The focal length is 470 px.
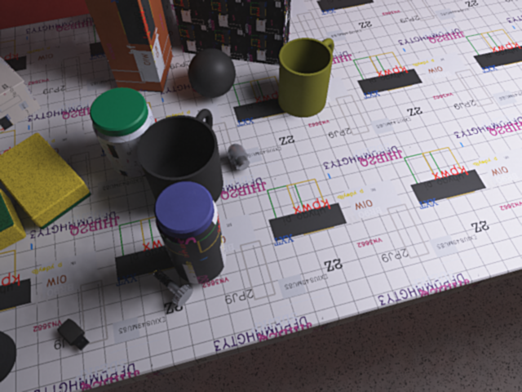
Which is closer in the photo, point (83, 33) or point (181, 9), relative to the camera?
point (181, 9)

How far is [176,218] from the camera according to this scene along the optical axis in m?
0.43

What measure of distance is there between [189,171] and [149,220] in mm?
82

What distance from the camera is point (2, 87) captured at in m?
0.62

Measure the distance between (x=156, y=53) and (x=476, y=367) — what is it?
1151mm

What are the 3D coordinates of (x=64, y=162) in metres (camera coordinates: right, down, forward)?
(-0.246, -0.041, 0.586)

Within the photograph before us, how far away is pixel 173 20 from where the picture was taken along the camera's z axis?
75.4 cm

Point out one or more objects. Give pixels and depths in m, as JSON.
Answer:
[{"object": "mug", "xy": [305, 87], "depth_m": 0.606}, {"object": "plug", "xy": [238, 156], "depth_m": 0.601}]

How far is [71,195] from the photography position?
0.57 metres

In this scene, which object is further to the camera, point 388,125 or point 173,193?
point 388,125

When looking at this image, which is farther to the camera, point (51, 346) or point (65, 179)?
point (65, 179)

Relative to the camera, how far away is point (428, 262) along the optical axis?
0.55 metres

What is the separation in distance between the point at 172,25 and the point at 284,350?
0.90 meters

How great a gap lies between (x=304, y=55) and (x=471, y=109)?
0.814 feet

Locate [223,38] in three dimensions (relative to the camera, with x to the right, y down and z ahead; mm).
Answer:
(-54, -229, 684)

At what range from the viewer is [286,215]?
57.8cm

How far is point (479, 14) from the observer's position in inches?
30.01

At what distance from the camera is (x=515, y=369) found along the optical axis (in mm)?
1251
